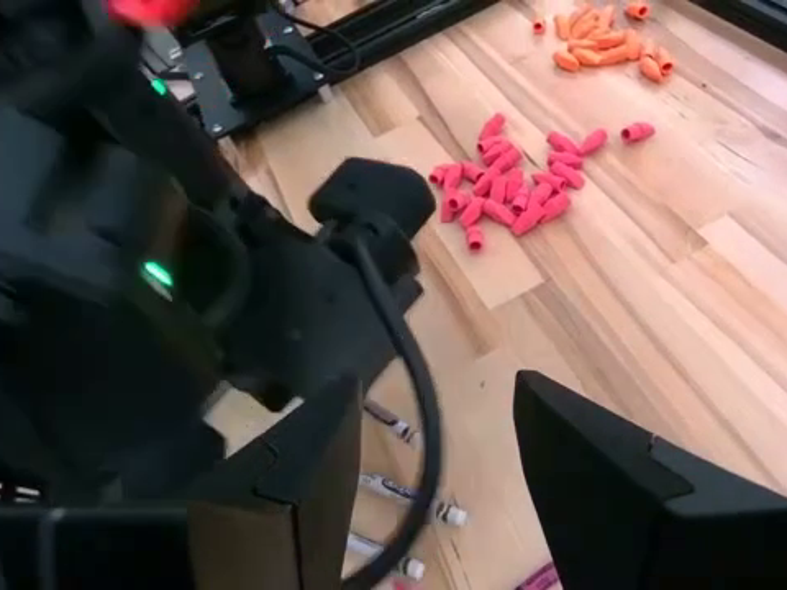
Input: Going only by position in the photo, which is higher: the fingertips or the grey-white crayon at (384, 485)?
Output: the fingertips
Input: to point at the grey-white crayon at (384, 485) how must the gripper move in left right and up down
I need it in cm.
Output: 1.6 cm left, 14.5 cm down
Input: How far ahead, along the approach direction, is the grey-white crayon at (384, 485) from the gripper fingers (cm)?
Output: 14.4 cm
